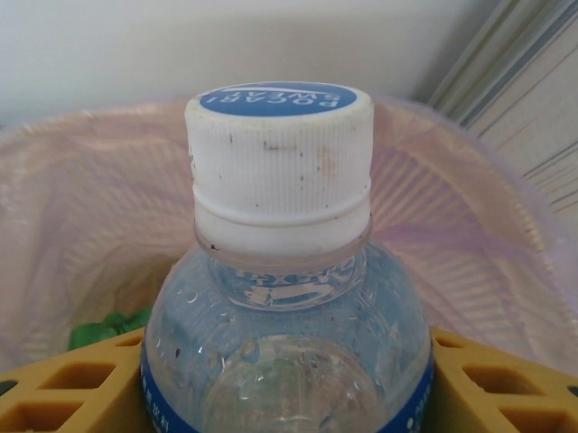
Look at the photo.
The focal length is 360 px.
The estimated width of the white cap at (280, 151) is 3.2 cm.
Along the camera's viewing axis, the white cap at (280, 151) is 5.4 cm out.
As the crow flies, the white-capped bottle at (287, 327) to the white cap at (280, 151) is 3.2 cm.
